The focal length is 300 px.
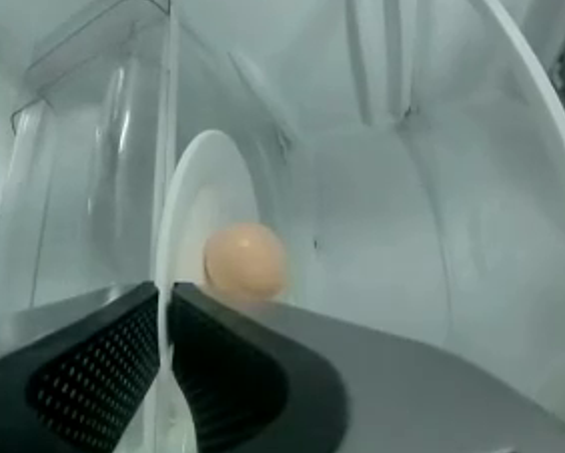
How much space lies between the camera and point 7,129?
16.3 cm

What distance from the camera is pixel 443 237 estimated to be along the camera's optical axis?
37.0 cm

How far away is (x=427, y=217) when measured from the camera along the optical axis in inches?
14.90

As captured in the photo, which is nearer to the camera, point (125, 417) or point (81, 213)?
point (125, 417)

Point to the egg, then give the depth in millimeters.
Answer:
(243, 261), 149 millimeters

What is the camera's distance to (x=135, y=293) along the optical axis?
0.097 meters

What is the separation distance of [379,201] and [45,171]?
1.195ft

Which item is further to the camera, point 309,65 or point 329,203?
point 329,203

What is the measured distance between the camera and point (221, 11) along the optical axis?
0.607 ft

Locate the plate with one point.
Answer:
(197,189)

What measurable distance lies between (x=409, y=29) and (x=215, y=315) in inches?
10.63

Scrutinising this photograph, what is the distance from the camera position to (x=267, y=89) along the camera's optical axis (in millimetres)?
290

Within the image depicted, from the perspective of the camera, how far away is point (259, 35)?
0.714 ft

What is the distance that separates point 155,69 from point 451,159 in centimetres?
36.3

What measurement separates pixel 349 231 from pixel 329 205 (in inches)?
1.62

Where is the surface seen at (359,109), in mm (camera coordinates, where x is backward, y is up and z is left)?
(-356, 132, -97)

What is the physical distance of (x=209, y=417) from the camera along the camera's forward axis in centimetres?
9.8

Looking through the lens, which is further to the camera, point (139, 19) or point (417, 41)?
point (417, 41)

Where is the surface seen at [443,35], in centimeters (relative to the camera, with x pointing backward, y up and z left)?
(-24.9, 16.0, -16.1)
